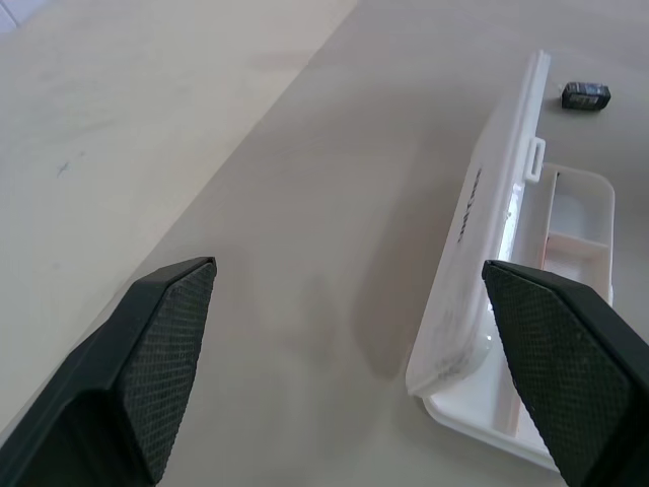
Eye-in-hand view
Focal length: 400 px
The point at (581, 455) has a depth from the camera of 6.5 cm.
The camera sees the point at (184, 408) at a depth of 7.9 cm.
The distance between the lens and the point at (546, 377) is 7.4 cm.
